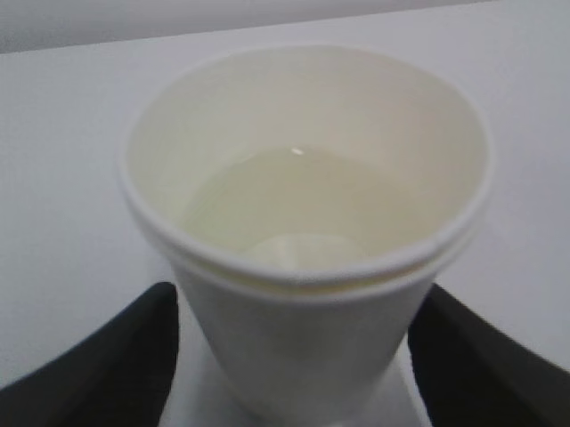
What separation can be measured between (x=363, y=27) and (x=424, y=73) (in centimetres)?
9.6

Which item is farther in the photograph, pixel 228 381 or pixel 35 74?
pixel 35 74

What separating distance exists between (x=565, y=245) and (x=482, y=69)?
0.496 feet

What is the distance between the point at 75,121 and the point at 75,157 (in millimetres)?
36

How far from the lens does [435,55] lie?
0.980 ft

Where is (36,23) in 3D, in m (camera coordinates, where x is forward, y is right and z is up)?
(0.329, -0.185, 0.131)

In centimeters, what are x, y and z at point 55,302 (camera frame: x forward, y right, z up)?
(15.4, -8.0, -3.6)

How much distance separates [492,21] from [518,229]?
0.232m

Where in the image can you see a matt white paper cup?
(303, 293)

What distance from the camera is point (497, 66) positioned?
0.935 ft

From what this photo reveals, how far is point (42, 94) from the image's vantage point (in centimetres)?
26.6

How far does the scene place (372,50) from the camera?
29.6 cm

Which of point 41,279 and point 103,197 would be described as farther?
point 103,197

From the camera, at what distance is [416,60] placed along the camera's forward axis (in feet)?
0.962

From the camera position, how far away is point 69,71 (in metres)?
0.289

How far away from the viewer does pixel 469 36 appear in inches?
12.68

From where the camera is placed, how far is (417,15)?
353mm

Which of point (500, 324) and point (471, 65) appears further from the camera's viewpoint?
point (471, 65)
